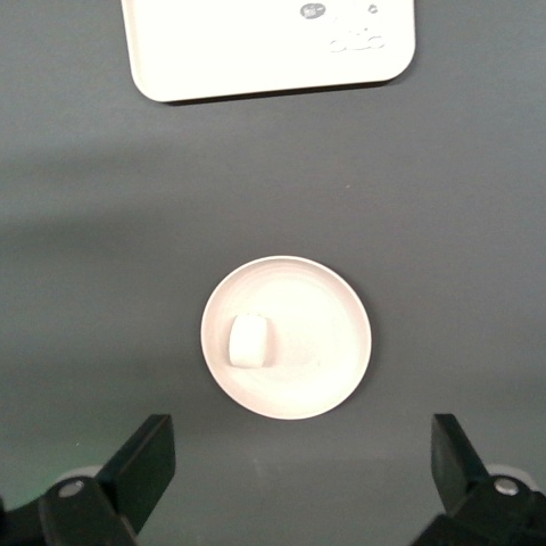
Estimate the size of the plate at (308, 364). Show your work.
Actual span ≈ 19.8 cm
Endpoints: (200, 337), (371, 337)
Span in the image = 371 - 200 = 171 px
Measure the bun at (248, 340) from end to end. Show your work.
Actual span ≈ 6.1 cm
Endpoints: (246, 368), (250, 314)
Span in the image = sqrt((250 - 246)^2 + (368 - 314)^2) = 54 px
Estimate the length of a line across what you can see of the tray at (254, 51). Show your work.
Actual span ≈ 30.8 cm
Endpoints: (129, 51), (414, 51)
Span in the image = 414 - 129 = 285 px
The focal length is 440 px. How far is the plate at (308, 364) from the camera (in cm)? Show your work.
Depth = focal length * actual span / span in the image = 440 * 19.8 / 171 = 50.9 cm
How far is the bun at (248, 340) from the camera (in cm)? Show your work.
Depth = focal length * actual span / span in the image = 440 * 6.1 / 54 = 49.7 cm
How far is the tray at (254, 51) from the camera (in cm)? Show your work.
Depth = focal length * actual span / span in the image = 440 * 30.8 / 285 = 47.6 cm
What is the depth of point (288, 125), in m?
0.487
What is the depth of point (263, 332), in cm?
50.3
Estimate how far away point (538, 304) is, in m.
0.504
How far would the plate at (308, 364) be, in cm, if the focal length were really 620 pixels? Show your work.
Depth = focal length * actual span / span in the image = 620 * 19.8 / 171 = 71.8 cm
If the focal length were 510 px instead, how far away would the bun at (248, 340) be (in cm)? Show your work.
Depth = focal length * actual span / span in the image = 510 * 6.1 / 54 = 57.6 cm
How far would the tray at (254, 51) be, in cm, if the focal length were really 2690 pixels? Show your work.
Depth = focal length * actual span / span in the image = 2690 * 30.8 / 285 = 290.7 cm
